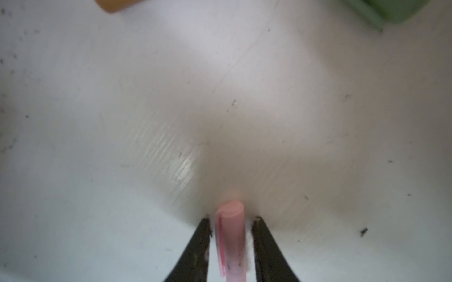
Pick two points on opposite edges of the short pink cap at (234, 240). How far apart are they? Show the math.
True size ≈ 1.8 cm
Opposite edges: (216, 242), (245, 240)
Apparent size = √((245 − 216)² + (242 − 240)²) = 29 px
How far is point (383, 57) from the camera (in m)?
0.071
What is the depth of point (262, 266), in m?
0.065
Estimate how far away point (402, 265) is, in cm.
10.3
